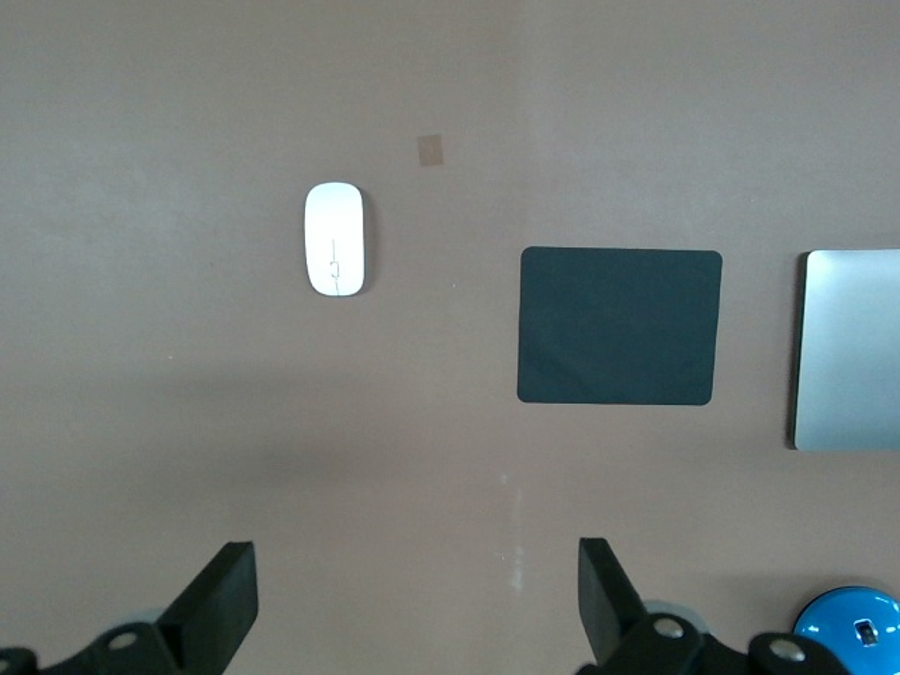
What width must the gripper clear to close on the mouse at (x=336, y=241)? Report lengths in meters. Around 0.060 m.
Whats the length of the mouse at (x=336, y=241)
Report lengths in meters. Around 0.111 m.
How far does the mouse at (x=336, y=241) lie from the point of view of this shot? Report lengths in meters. Around 0.546 m.
